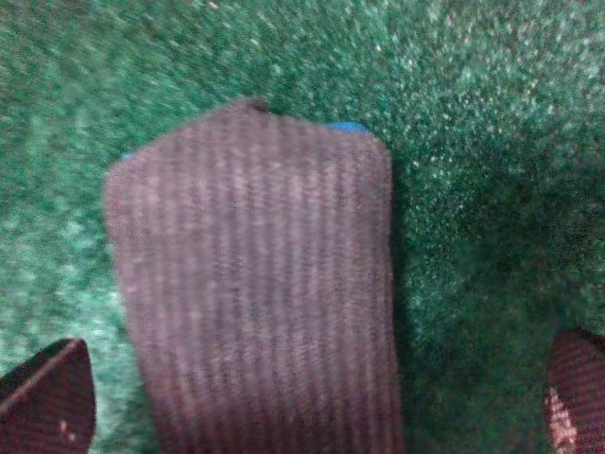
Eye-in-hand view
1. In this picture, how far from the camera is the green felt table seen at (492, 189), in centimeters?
13 centimetres
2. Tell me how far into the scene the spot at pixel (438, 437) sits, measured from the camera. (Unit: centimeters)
16 centimetres
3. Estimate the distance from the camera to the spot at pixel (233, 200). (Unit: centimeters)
10 centimetres
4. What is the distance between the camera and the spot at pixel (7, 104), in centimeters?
13 centimetres
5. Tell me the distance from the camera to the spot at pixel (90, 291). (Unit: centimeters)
14 centimetres
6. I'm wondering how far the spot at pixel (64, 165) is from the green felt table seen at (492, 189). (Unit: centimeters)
10 centimetres
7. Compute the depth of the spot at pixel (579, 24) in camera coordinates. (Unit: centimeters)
12 centimetres
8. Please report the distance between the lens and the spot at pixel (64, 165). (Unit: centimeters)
13 centimetres
